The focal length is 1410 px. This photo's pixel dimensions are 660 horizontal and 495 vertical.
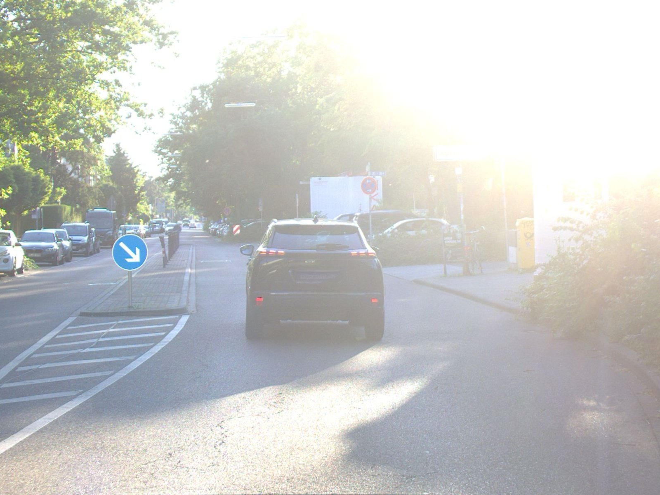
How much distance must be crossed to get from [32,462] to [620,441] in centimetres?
402

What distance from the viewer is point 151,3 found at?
42.3 metres

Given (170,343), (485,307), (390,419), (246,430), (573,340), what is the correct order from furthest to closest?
(485,307) > (573,340) > (170,343) > (390,419) > (246,430)

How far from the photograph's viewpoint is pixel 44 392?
12.6m

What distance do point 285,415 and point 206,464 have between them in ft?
6.97

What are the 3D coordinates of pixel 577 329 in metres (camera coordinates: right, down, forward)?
(3.22, 1.06, 18.46)

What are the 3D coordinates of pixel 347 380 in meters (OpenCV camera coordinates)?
(0.17, 1.26, 13.57)

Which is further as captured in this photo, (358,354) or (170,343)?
(170,343)

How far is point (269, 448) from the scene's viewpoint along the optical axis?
31.2ft

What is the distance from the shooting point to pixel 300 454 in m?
9.46

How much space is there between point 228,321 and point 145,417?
32.5 feet

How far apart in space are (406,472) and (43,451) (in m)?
2.47

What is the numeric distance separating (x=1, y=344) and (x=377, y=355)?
494cm

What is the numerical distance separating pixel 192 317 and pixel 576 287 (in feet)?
20.7

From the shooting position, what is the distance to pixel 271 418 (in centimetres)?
1099

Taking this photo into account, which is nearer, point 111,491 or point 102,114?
point 111,491

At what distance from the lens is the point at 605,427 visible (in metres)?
10.6

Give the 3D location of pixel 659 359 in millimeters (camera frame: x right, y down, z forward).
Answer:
(3264, 1104, 14072)

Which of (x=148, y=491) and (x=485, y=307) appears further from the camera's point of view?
(x=485, y=307)

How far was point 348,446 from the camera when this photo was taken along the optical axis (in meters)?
9.73

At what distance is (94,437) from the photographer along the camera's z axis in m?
10.0

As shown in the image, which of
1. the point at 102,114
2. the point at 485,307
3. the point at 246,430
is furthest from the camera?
the point at 102,114

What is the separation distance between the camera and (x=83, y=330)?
1937cm
